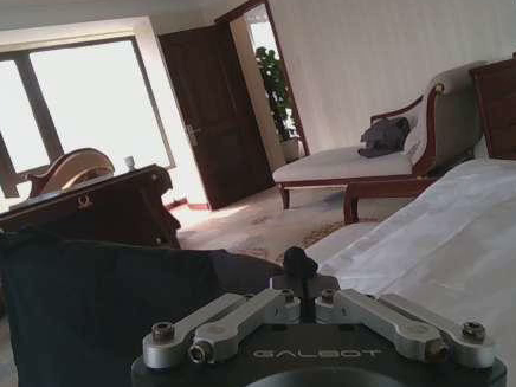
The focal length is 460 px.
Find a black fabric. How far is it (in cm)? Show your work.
Location: (385, 137)
Opposite edges: (361, 139), (407, 135)
Apparent size = sqrt((407 - 361)^2 + (139 - 135)^2) = 46 px
Real size ≈ 36.5 cm
Depth = focal length * real size / apparent size = 460 * 36.5 / 46 = 365.0 cm
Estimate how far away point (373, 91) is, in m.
4.058
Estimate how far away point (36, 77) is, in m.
5.062
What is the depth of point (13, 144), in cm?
494.5
